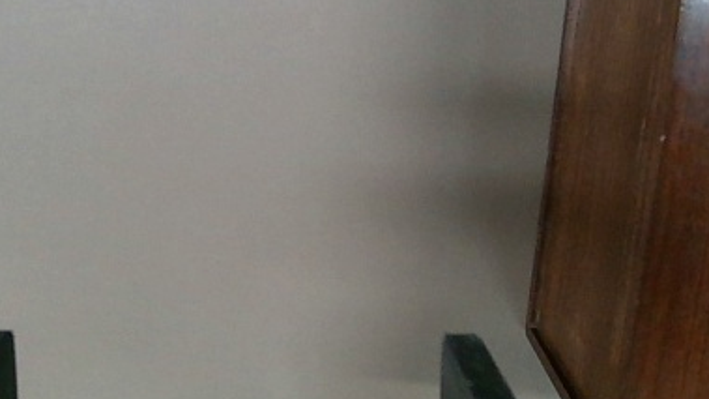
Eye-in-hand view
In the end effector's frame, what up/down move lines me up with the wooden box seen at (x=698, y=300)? It's 8.9 cm down.
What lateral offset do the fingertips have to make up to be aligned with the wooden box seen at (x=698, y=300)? Maybe 27.5 cm to the right.
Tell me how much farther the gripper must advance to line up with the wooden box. Close to 27.8 cm.
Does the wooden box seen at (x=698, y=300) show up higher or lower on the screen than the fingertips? In the picture, the wooden box seen at (x=698, y=300) appears higher than the fingertips.
